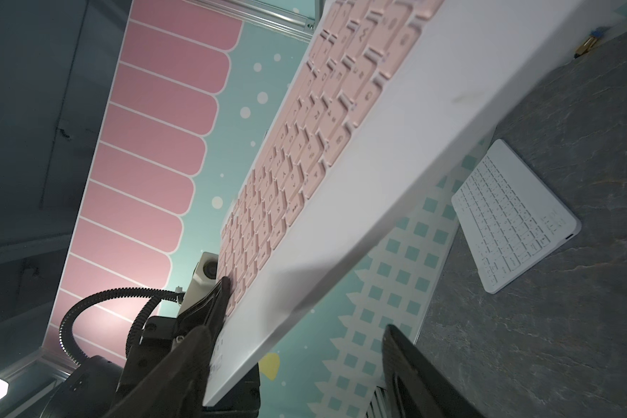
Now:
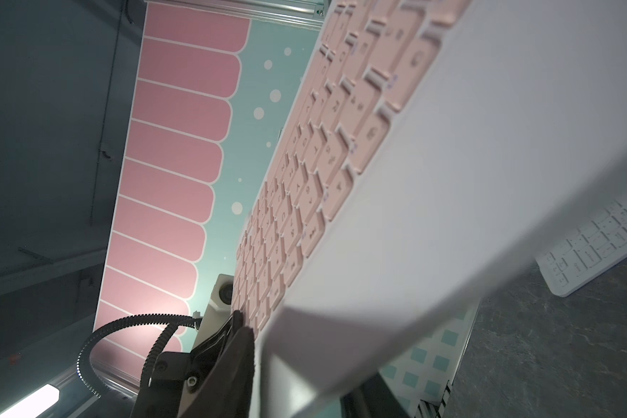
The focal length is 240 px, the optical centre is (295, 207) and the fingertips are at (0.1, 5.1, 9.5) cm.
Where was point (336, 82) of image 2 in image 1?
[337, 60]
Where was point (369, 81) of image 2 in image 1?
[367, 57]
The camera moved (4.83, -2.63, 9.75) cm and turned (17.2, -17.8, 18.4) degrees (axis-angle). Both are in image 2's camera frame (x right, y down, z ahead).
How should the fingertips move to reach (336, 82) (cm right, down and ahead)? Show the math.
Same point in image 1: (337, 60)
Lens distortion: small, but non-square pixels can throw off triangulation
Depth by eye ≈ 10.5 cm
Right of the camera ≈ 1.8 cm
Down from the camera ≈ -5.1 cm
Offset = (right, down, depth) − fingertips = (1.8, -5.1, 10.5) − (0.1, 5.1, 9.5) = (1.7, -10.2, 1.0) cm
Would closing now pinch that exact spot? no
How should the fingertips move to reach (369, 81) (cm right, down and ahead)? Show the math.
Same point in image 1: (367, 57)
Lens distortion: small, but non-square pixels can throw off triangulation
Depth by eye ≈ 7.8 cm
Right of the camera ≈ 2.4 cm
Down from the camera ≈ -3.8 cm
Offset = (right, down, depth) − fingertips = (2.4, -3.8, 7.8) − (0.1, 5.1, 9.5) = (2.3, -8.9, -1.7) cm
Would closing now pinch that exact spot? no
